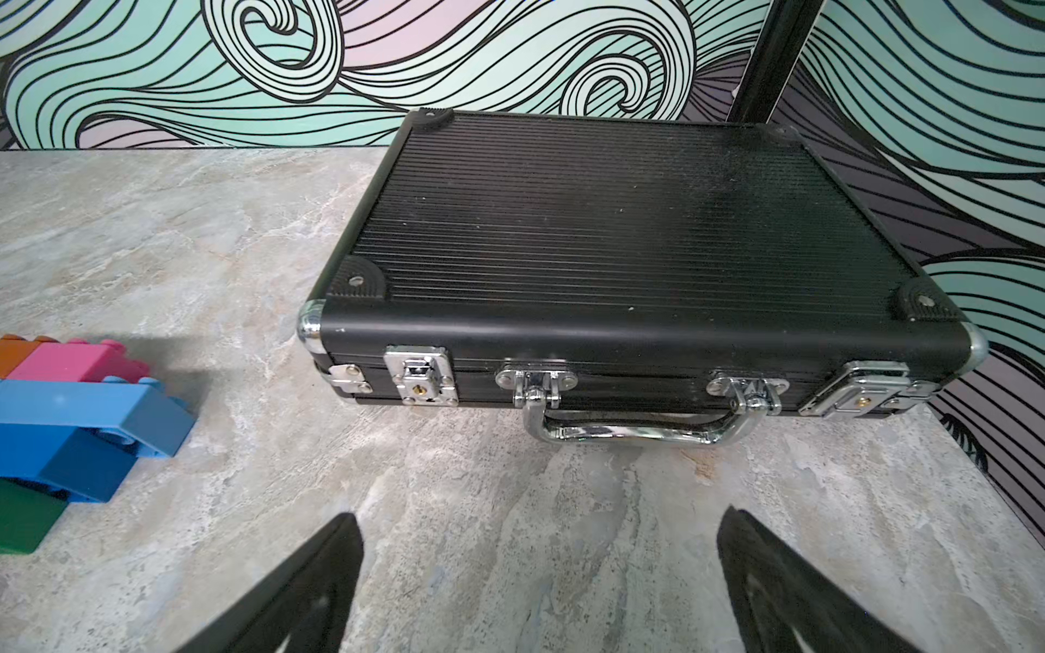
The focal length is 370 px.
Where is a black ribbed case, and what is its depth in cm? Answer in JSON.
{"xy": [621, 238], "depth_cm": 19.7}
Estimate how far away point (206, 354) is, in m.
0.215
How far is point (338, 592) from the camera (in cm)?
9.1
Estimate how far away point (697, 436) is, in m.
0.183
